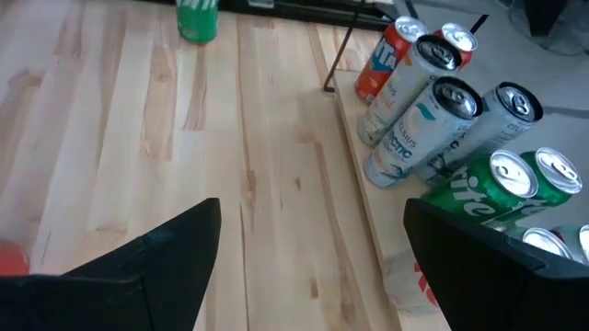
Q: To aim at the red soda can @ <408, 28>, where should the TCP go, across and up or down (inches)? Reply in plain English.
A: To line the gripper up with the red soda can @ <408, 28>, it should move 5.5 inches right and 3.3 inches up.
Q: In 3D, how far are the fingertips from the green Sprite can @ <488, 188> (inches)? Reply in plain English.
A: From the end effector fingertips to the green Sprite can @ <488, 188> it is 10.3 inches.
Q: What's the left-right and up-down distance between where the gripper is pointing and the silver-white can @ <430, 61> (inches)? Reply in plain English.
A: The planar move that aligns the end effector with the silver-white can @ <430, 61> is 5.3 inches right and 1.8 inches up.
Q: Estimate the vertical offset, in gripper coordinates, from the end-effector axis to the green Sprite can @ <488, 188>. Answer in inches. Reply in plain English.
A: The TCP, moving up or down in the gripper frame to center on the green Sprite can @ <488, 188>, needs to go 2.8 inches down.
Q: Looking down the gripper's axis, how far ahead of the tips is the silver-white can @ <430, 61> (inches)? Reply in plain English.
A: Along where the gripper points, the separation between its tips and the silver-white can @ <430, 61> is 9.2 inches.
